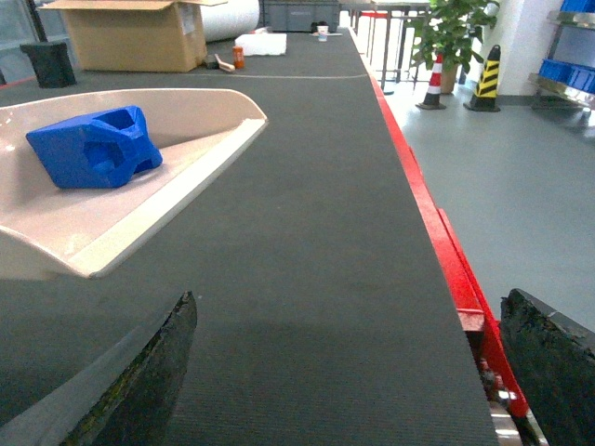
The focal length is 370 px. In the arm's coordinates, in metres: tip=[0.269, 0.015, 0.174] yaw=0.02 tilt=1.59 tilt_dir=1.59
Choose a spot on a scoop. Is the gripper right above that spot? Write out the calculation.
Scoop: at (94, 150)
Where the gripper would land: below the image
Gap right in the image ≈ -0.162 m
Gap up in the image ≈ 0.176 m
Image right, in the arm's axes = (cos(yaw), sin(yaw)) = (cos(0.02), sin(0.02)) = (1.000, 0.020)
Image up, in the arm's axes = (-sin(yaw), cos(yaw)) = (-0.020, 1.000)
Move = gap right × image right + gap up × image up = -0.162 × (1.000, 0.020) + 0.176 × (-0.020, 1.000) = (-0.166, 0.173) m
Goal = tip + move = (0.269, 0.015) + (-0.166, 0.173) = (0.103, 0.188) m
Distance to move = √((-0.166)² + 0.173²) = 0.240 m
Lined up (within 0.02 m)? 0.240 ≥ 0.02, so no
